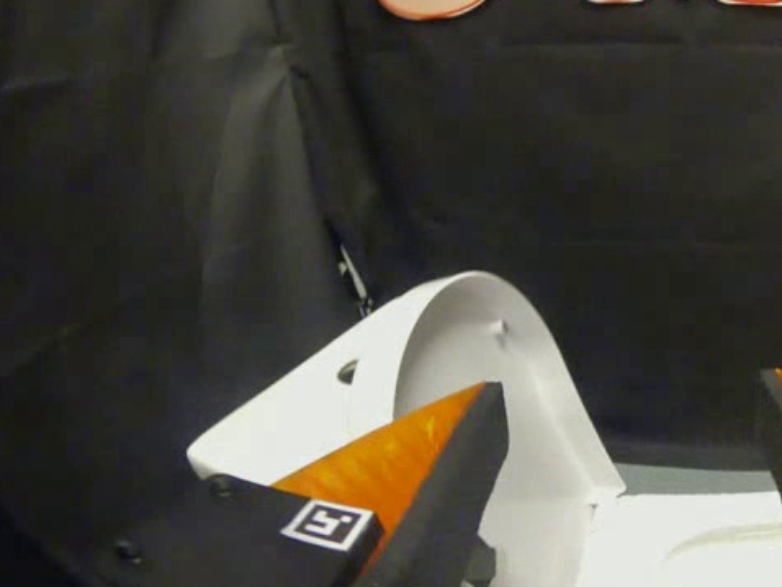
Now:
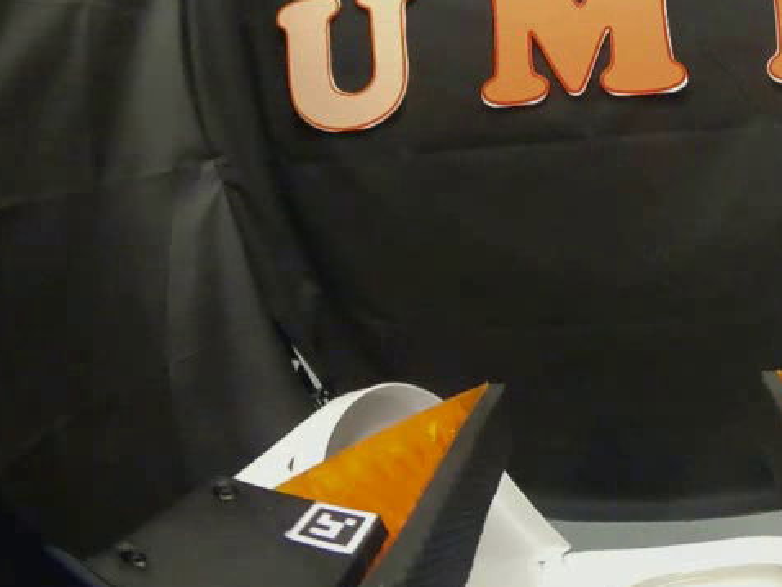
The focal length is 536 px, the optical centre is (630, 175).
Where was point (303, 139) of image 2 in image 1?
[381, 27]
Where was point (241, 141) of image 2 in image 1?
[313, 28]
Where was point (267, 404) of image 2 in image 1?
[307, 310]
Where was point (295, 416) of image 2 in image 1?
[335, 326]
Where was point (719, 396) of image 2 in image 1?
out of view
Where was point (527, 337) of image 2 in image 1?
[596, 251]
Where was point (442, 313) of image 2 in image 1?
[509, 218]
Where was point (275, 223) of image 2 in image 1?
[340, 117]
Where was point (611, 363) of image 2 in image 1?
[679, 286]
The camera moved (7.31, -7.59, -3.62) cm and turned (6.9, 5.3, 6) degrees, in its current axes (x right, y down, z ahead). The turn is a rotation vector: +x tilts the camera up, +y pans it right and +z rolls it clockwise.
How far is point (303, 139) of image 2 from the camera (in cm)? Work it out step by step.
Same point in image 1: (381, 27)
Lens distortion: too large to triangulate
Depth: about 97.6 cm
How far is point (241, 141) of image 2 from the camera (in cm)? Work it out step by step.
Same point in image 1: (313, 28)
Lens distortion: too large to triangulate
Depth: about 96.2 cm
